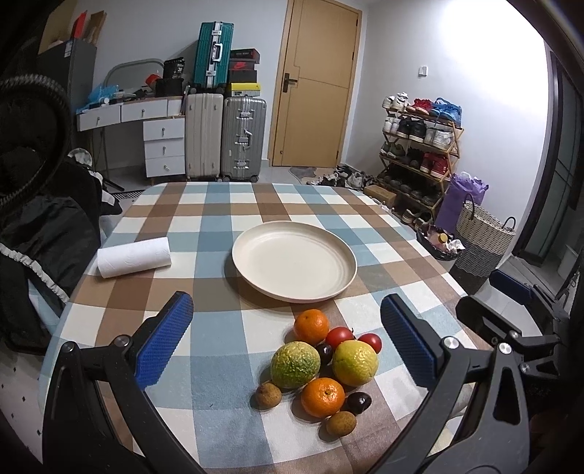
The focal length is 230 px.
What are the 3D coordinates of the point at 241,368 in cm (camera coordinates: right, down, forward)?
(-4.8, 14.9, 20.3)

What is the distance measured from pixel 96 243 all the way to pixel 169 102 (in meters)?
1.43

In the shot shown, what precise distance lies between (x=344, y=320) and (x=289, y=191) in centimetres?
44.4

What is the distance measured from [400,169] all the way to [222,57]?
6.067ft

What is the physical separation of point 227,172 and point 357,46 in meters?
2.33

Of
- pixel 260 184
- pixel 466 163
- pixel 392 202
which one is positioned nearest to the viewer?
pixel 260 184

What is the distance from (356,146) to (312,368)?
287.8cm

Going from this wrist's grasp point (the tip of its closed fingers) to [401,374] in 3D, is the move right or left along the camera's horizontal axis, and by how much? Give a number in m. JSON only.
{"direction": "right", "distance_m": 0.140}

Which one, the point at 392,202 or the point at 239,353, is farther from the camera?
the point at 392,202

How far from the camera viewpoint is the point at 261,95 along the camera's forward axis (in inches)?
82.34

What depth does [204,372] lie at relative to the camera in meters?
0.19

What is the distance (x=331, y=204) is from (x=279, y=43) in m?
2.26

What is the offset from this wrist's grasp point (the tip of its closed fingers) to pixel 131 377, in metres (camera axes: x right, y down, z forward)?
(-0.048, 0.012, -0.085)

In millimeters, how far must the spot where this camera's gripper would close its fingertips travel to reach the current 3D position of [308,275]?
224

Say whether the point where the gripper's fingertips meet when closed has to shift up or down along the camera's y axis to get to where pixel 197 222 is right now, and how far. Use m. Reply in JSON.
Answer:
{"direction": "up", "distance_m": 0.048}

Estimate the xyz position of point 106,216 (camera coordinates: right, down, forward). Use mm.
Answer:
(-853, -57, 813)

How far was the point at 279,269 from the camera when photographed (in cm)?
34.9

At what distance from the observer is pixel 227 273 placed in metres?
0.33

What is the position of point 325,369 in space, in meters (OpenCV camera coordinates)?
(0.043, 0.156, 0.211)

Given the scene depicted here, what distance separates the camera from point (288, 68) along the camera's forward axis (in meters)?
2.00

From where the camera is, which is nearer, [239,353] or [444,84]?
[239,353]

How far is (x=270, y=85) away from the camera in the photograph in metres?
2.06

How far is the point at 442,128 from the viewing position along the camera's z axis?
126.3 cm

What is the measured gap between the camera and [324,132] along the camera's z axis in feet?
8.53

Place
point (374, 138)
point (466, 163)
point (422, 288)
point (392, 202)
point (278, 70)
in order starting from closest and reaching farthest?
point (422, 288)
point (466, 163)
point (392, 202)
point (278, 70)
point (374, 138)

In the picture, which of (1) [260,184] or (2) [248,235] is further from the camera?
(1) [260,184]

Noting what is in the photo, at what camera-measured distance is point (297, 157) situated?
104.75 inches
